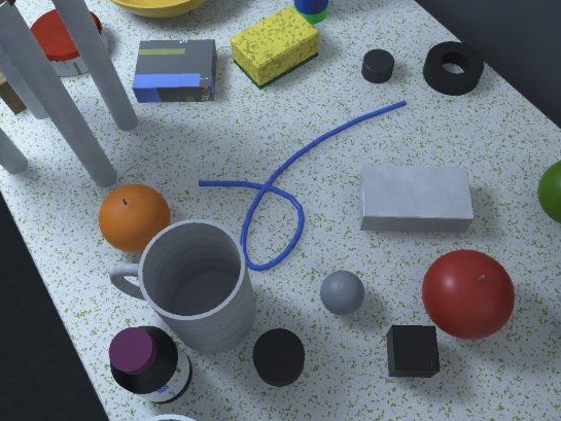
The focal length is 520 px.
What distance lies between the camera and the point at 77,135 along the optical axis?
18.29 inches

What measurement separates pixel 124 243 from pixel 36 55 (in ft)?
0.569

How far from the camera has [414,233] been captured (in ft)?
1.683

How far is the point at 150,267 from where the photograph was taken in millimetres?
402

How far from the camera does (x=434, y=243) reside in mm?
507

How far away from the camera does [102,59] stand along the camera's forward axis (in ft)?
1.581

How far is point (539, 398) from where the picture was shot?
442mm

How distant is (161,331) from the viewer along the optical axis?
401 millimetres

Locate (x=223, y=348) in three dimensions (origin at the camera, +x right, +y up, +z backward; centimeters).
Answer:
(-4.9, -11.9, -45.8)

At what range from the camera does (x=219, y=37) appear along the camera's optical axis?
636 millimetres

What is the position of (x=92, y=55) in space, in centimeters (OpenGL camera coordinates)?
(-17.0, 14.1, -47.2)

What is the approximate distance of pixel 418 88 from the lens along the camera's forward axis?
0.592 metres

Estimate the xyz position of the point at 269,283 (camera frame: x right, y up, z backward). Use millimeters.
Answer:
(-10, -68, -495)
